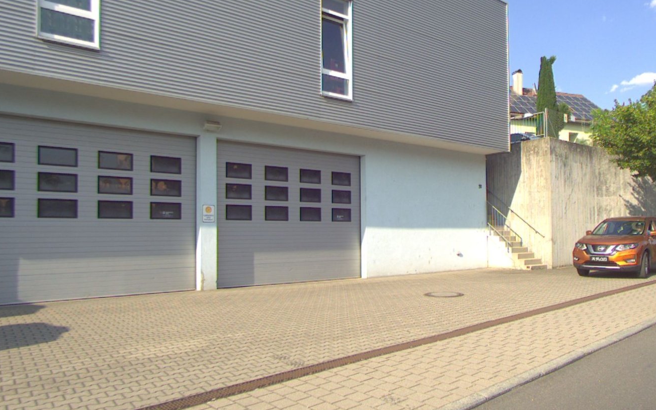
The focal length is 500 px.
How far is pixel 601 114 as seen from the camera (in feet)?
62.9

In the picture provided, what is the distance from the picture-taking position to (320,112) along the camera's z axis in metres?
12.5

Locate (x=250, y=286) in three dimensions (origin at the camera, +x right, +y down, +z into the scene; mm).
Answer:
(-1881, 1928, 12478)

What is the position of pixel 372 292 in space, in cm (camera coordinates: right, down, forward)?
(95, 179, 1057)

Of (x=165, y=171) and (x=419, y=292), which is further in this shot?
(x=165, y=171)

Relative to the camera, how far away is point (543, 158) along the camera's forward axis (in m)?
16.9

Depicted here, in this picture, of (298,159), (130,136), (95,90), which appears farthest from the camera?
(298,159)

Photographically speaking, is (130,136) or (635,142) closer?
(130,136)

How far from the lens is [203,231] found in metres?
11.9

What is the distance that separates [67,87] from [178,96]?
6.56ft

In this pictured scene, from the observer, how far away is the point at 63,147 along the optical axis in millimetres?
10623

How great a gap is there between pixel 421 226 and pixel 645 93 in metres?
8.59

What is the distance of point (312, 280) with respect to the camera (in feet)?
44.7

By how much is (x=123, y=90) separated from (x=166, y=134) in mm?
1563

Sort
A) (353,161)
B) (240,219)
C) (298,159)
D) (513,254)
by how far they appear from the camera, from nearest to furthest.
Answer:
1. (240,219)
2. (298,159)
3. (353,161)
4. (513,254)

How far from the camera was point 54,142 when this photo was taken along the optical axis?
10548 millimetres

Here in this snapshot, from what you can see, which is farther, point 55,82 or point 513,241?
point 513,241

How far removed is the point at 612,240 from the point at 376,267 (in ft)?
21.3

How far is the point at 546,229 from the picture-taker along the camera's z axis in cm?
1675

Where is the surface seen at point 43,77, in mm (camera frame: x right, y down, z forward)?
(-5099, -2208, 9581)

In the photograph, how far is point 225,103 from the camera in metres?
11.1

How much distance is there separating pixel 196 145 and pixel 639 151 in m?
13.5

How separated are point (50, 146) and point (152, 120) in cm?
200
